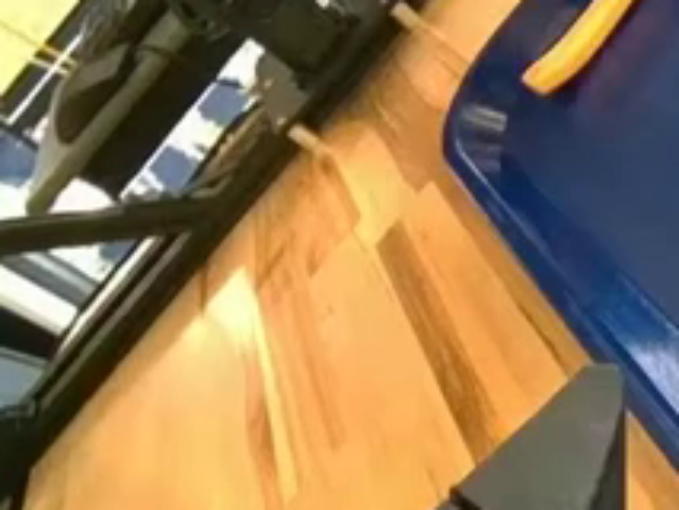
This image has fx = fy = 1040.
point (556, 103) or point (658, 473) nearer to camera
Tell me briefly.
Point (658, 473) is closer.
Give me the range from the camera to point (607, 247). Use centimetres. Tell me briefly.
The depth is 35.7 centimeters.
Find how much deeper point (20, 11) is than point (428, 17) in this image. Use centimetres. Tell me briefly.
by 260.6 centimeters
